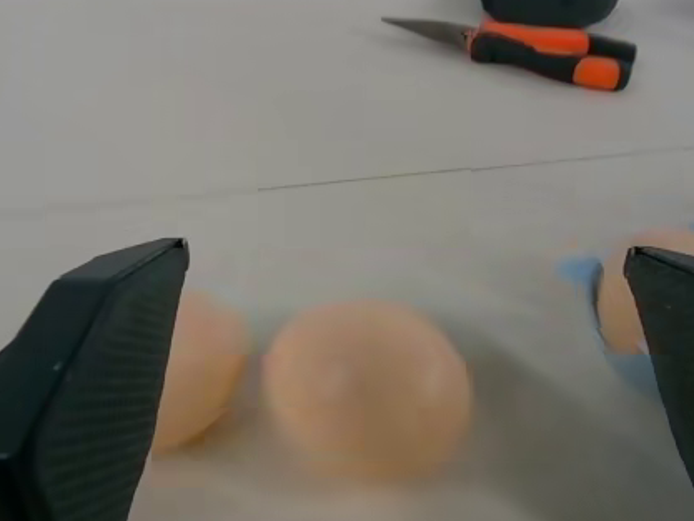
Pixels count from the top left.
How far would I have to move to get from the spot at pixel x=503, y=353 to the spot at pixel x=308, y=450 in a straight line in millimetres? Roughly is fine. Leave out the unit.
67

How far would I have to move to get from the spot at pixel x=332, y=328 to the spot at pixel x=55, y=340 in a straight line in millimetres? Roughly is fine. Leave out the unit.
98

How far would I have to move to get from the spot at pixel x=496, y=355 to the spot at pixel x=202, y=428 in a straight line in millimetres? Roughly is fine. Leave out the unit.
85

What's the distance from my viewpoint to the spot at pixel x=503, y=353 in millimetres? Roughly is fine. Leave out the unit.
193

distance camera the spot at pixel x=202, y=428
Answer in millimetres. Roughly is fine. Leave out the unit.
163

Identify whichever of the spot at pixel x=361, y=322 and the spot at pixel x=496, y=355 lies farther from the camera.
spot at pixel x=496, y=355

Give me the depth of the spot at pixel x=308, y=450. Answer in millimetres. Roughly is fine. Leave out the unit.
159

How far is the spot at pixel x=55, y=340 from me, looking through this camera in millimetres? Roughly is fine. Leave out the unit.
67

